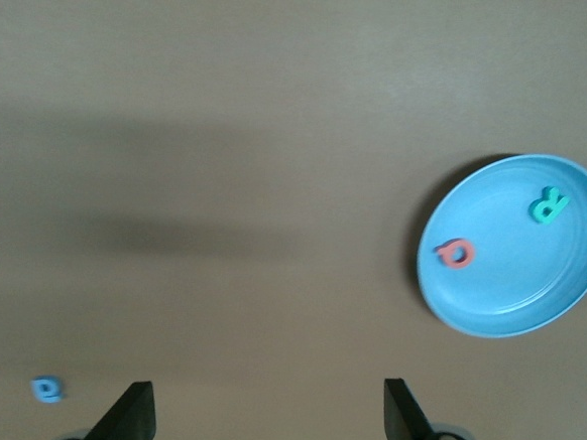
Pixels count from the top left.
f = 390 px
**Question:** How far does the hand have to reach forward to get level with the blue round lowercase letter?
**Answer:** 26.6 centimetres

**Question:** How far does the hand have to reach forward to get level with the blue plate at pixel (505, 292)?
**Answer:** 25.9 centimetres

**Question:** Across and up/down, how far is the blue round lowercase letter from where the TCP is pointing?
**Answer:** 27.0 centimetres to the left; 13.9 centimetres down

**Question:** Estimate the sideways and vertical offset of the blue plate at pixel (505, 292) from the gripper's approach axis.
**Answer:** 24.4 centimetres to the right; 2.5 centimetres down

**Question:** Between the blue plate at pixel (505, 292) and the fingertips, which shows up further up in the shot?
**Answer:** the blue plate at pixel (505, 292)

